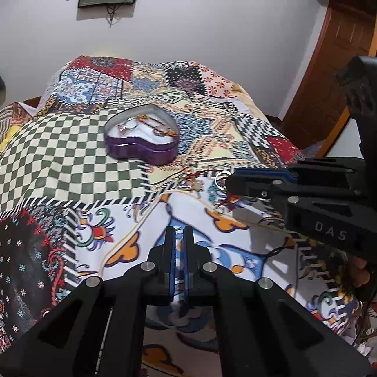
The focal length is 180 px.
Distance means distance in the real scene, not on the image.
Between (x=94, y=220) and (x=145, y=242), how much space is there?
5.8cm

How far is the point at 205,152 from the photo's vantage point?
21.8 cm

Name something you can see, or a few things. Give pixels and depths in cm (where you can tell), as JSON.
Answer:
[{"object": "silver ring", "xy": [222, 179]}, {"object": "purple heart-shaped tin", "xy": [142, 136], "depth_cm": 20.9}, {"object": "patchwork bedspread", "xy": [65, 162], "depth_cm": 18.8}, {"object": "red thread", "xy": [199, 174]}]

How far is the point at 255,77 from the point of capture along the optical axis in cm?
151.5

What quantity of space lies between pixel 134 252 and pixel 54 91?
446 mm

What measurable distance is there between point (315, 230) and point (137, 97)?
49.8 cm

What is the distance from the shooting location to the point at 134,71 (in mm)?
558

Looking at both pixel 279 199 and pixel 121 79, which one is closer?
pixel 279 199

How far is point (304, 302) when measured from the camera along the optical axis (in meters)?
0.093

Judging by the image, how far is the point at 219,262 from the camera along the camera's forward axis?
122mm

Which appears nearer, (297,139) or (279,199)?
(279,199)

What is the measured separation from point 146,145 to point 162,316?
0.178m

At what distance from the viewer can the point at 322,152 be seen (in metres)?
1.009

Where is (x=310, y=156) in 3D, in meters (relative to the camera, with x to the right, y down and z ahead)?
(1.088, -0.283, 1.302)

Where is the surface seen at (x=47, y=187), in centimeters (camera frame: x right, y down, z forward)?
(-15.3, -0.1, 14.9)

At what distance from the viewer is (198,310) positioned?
0.091 meters

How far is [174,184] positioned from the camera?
0.608ft

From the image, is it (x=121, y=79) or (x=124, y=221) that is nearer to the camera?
(x=124, y=221)
